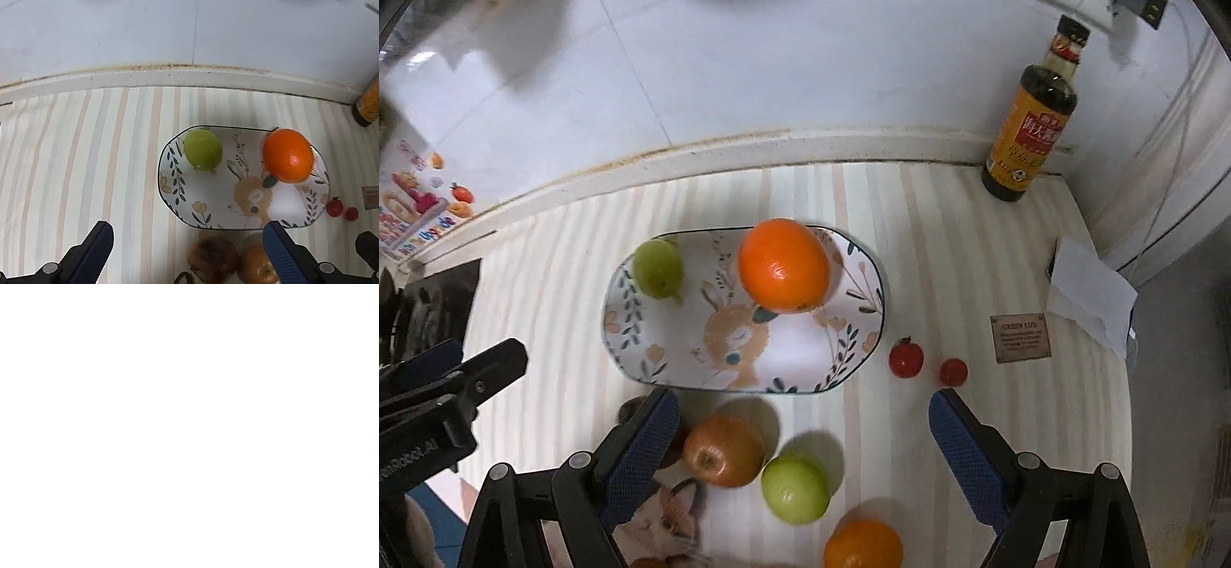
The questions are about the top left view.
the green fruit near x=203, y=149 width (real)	5.5 cm
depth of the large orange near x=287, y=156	27.1 cm
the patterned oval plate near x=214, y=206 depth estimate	30.5 cm
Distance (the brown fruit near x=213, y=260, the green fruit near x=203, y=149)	14.1 cm
